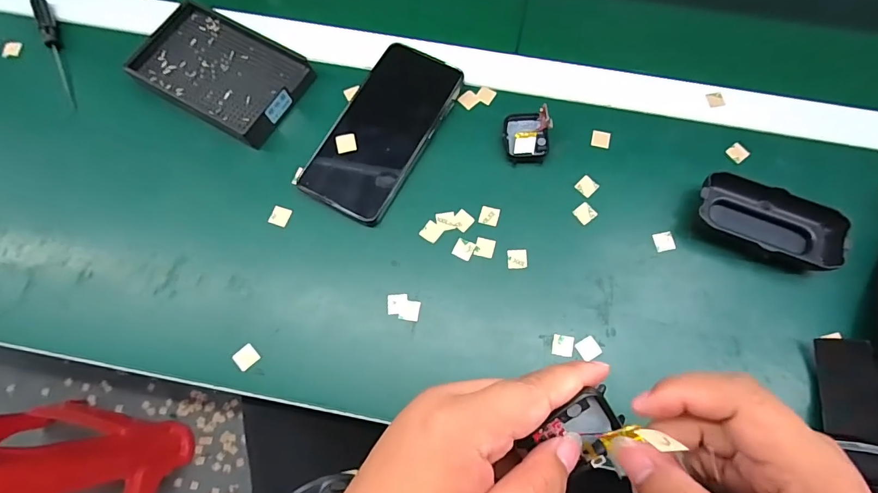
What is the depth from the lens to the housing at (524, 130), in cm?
37.4
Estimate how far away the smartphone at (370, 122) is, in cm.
37.4
